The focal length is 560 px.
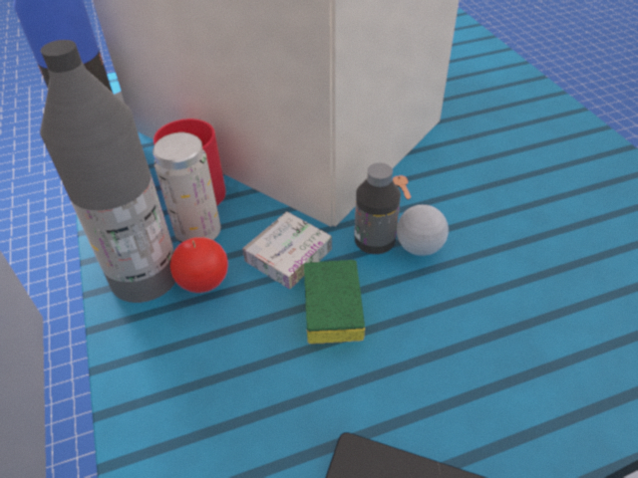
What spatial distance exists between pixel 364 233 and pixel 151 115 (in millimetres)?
409

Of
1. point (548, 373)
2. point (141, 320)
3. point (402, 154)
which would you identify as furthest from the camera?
point (402, 154)

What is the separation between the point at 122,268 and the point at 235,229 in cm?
17.8

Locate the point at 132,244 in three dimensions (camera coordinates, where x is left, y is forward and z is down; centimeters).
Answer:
(20.7, 61.8, 0.6)

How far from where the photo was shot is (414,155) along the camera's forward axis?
2.879 feet

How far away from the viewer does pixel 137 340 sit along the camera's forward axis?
0.648 m

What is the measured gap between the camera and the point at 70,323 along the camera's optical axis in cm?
144.7

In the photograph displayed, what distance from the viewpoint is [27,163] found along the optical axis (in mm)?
1917

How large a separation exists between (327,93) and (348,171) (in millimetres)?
136

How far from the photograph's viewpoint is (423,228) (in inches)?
26.99

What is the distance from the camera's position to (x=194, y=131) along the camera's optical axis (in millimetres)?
790

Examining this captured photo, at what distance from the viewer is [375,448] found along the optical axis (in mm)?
541

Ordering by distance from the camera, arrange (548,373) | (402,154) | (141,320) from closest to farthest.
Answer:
(548,373)
(141,320)
(402,154)

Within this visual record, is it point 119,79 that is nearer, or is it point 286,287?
point 286,287

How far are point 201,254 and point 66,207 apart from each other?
1287mm

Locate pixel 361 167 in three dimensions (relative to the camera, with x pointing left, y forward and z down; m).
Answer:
(-0.058, 0.762, -0.097)

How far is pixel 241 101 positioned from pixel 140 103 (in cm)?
24.1

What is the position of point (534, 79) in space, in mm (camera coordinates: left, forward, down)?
(-397, 1029, -295)

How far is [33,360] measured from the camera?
1293 millimetres

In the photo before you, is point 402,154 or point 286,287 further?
point 402,154

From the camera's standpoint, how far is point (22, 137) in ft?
6.638

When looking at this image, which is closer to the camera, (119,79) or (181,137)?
(181,137)
